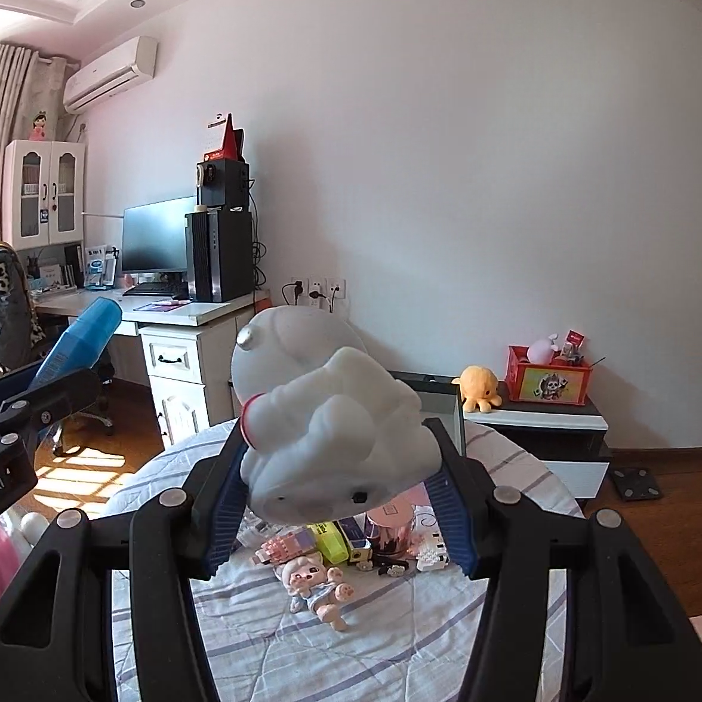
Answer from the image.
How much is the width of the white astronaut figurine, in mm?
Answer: About 41 millimeters.
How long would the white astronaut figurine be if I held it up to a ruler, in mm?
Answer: About 59 millimeters.
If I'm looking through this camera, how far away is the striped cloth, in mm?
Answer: About 204 millimeters.
